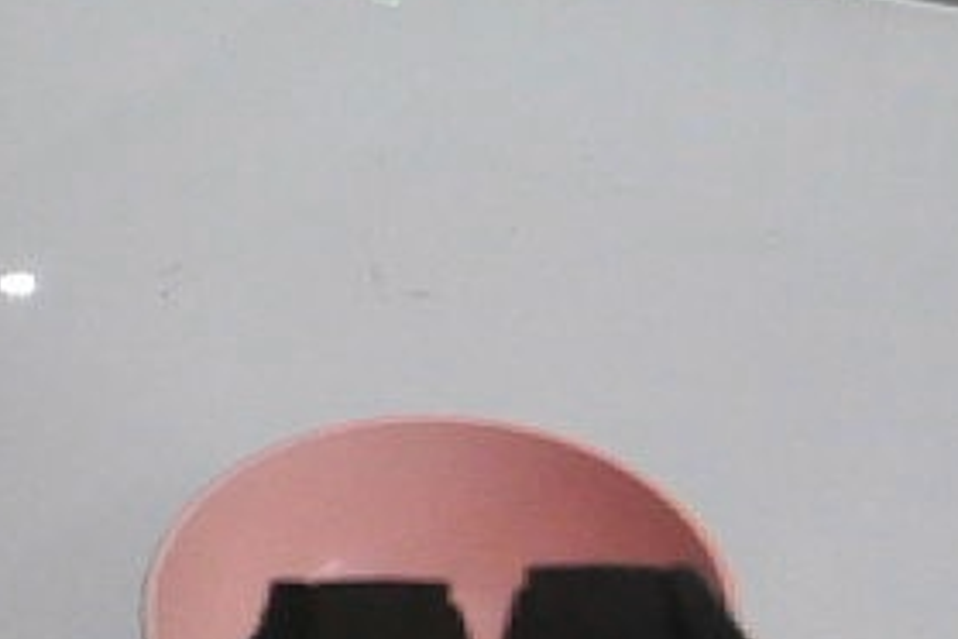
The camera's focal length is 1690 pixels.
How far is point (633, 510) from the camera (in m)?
0.421
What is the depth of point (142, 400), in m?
0.545
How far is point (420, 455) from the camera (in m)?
0.445
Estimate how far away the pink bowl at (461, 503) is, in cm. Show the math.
Real size ≈ 13.2 cm
Edge pixels: (144, 600), (687, 516)
Size in the image = sqrt((687 - 144)^2 + (600 - 516)^2) = 549 px
Distance = focal length * real size / size in the image = 1690 * 13.2 / 549 = 40.6 cm
